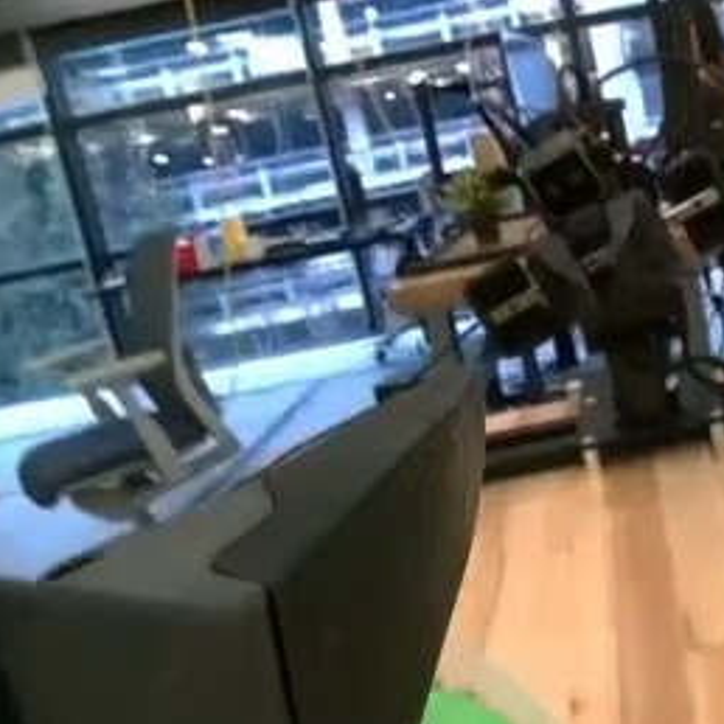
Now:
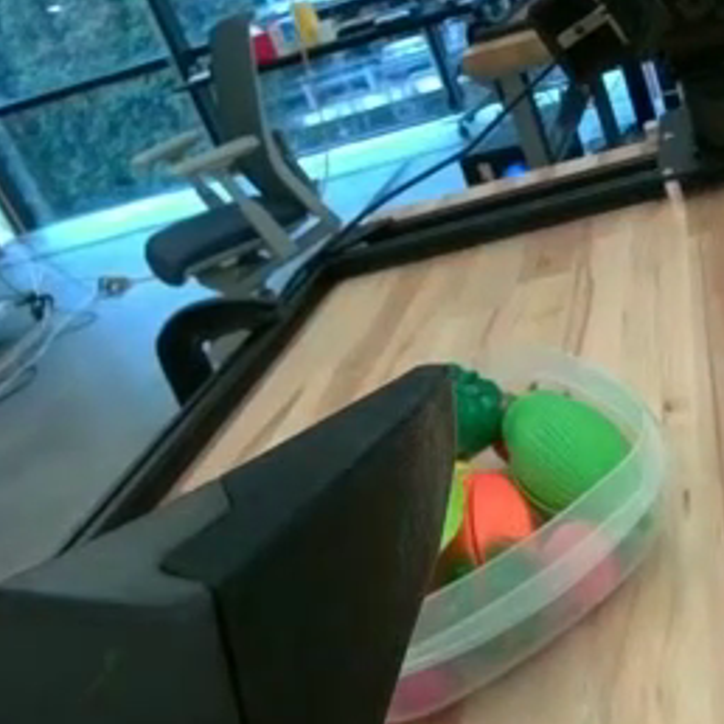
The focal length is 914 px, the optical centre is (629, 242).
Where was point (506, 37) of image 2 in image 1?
[435, 274]
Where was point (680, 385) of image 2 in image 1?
[588, 683]
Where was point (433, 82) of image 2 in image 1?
[354, 300]
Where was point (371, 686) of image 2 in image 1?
on the gripper
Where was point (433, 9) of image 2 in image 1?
[364, 234]
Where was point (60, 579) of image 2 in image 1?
on the gripper
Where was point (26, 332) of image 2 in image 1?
out of view
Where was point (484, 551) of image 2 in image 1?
out of view
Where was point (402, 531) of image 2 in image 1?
on the gripper
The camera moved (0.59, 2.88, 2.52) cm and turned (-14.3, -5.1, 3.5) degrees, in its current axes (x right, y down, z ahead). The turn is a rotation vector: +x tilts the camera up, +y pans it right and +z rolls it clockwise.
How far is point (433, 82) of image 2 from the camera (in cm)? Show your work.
Match in image 1: (354, 300)
Lens distortion: small
Without the rotation = (354, 300) rotated by (14.3, 5.1, -3.5) degrees = (435, 85)
Disparity in y = 85 − 82 = 3 px, too small to triangulate
Estimated depth ≈ 486.1 cm
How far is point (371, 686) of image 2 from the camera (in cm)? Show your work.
Match in image 1: it moves with the camera, so can't triangulate
Estimated depth ≈ 8.2 cm
